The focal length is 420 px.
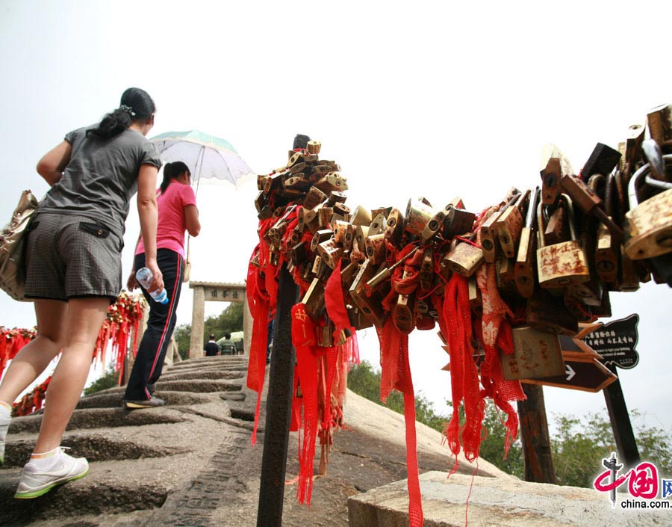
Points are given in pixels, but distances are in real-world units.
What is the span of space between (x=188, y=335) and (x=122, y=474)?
26.9 m

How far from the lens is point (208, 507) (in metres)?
1.96

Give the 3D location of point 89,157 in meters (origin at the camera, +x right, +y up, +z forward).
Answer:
(-1.36, 0.59, 2.35)

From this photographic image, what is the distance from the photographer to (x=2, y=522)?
2.01 m

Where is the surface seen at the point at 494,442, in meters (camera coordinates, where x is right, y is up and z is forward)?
(2.86, -3.23, 7.64)

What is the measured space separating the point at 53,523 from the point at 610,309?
245cm

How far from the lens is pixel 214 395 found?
4.50 m

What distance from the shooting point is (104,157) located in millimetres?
2361

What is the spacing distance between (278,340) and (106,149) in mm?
1561

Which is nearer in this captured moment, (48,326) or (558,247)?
(558,247)

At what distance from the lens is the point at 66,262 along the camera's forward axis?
6.80 ft

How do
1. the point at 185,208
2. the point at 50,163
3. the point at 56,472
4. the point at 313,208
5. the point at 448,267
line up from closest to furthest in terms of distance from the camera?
the point at 448,267
the point at 313,208
the point at 56,472
the point at 50,163
the point at 185,208

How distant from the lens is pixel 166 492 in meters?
2.08

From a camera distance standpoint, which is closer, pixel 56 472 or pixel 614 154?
pixel 614 154

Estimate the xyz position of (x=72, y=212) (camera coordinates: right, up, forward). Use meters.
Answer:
(-1.33, 0.26, 2.14)

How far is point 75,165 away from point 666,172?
2562 millimetres

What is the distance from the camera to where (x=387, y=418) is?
5465 mm

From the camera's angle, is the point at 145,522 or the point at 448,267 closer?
the point at 448,267

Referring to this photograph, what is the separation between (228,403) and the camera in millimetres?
4203

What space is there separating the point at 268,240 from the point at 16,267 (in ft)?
4.45

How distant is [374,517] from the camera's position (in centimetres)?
165

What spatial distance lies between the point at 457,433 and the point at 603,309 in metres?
0.48

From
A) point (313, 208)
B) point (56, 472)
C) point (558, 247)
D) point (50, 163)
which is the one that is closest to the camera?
point (558, 247)
